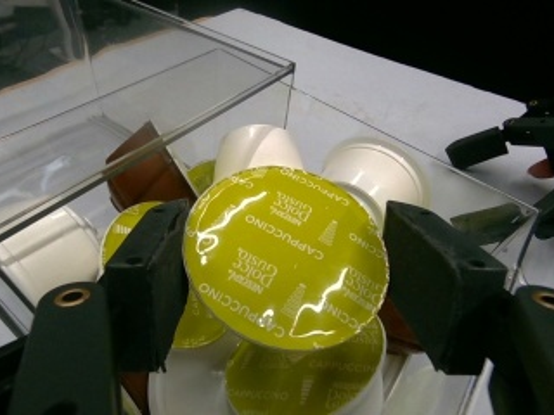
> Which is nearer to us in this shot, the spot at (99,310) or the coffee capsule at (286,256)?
spot at (99,310)
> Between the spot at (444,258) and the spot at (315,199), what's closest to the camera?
spot at (444,258)
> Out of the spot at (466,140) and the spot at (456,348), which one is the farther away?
spot at (466,140)
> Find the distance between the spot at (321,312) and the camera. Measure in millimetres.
87
